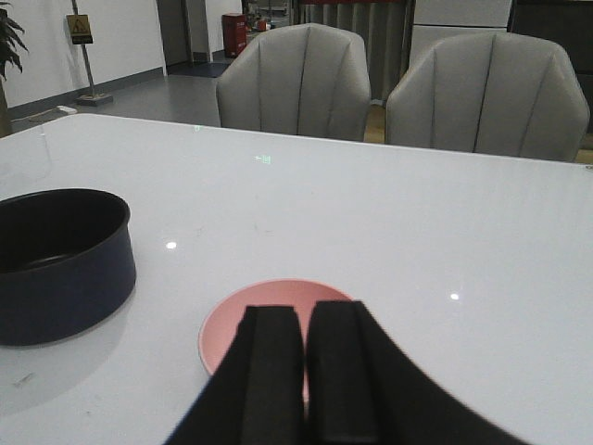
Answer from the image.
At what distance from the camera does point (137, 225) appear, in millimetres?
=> roughly 615 millimetres
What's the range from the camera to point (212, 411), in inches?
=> roughly 2.9 inches
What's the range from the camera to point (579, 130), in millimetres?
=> roughly 1027 millimetres
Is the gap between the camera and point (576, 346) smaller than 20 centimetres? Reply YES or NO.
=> NO
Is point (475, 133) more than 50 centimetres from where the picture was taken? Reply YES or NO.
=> YES
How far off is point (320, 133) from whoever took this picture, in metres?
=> roughly 1.384 metres
